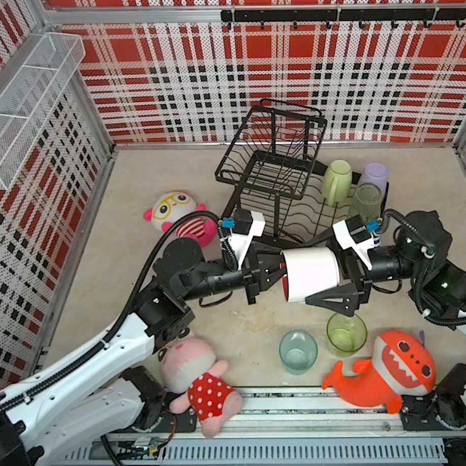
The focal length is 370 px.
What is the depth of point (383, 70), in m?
1.079
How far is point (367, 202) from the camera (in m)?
0.916
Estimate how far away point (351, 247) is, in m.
0.549
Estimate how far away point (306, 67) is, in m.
1.072
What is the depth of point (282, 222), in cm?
101.8
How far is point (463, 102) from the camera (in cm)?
115.0
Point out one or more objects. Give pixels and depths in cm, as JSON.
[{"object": "lavender plastic cup", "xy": [376, 172], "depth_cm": 96.2}]
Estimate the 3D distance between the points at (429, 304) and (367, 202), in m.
0.387
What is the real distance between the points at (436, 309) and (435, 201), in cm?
62.6
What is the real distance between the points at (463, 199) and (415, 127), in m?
0.285
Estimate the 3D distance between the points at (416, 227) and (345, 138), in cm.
76.4
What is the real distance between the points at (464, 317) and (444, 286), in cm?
5.0
